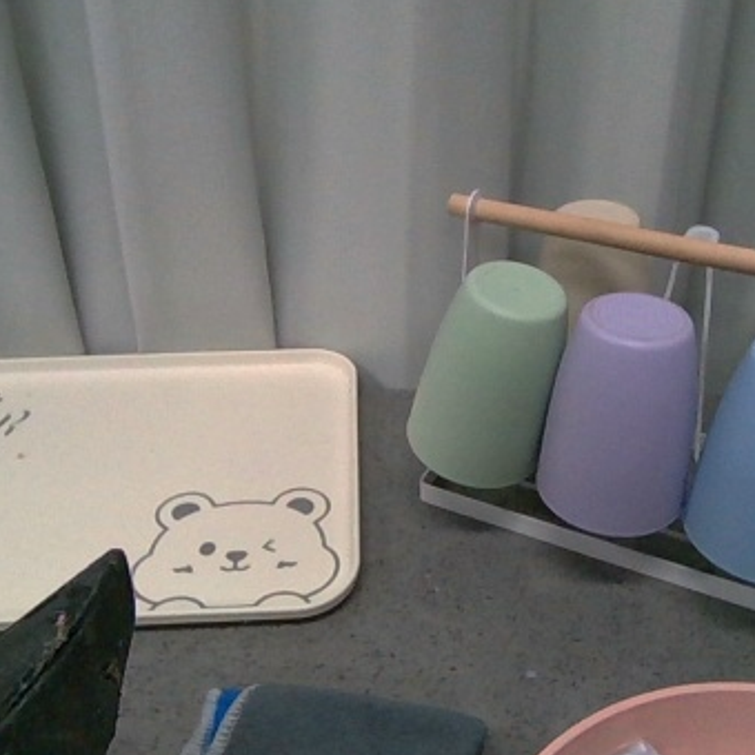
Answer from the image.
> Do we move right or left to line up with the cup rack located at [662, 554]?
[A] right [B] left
A
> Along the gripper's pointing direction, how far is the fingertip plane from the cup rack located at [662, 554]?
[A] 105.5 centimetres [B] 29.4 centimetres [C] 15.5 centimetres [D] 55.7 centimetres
B
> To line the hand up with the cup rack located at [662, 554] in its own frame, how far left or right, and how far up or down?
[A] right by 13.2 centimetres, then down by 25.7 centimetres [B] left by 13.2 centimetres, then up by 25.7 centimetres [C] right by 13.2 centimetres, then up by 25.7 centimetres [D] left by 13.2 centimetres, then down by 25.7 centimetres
A
